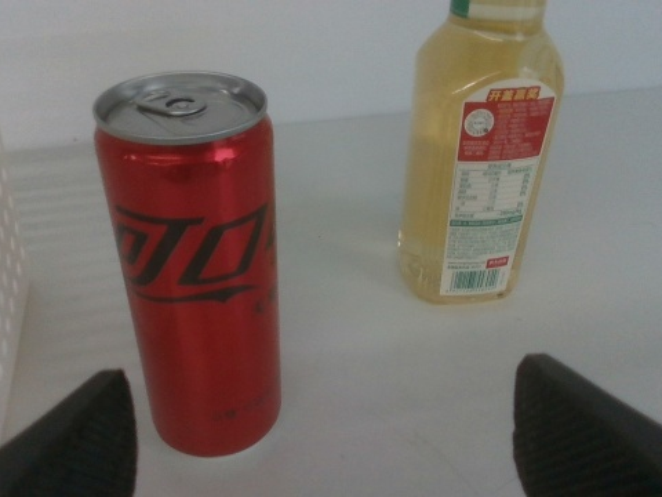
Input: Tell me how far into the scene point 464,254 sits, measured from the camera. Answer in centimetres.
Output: 32.1 cm.
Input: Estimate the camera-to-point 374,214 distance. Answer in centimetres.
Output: 42.7 cm.
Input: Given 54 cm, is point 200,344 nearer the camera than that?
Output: Yes.
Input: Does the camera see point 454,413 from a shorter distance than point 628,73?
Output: Yes.
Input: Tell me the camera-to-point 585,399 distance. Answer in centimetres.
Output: 9.6 cm.
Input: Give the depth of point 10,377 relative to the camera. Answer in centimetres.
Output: 28.7 cm.
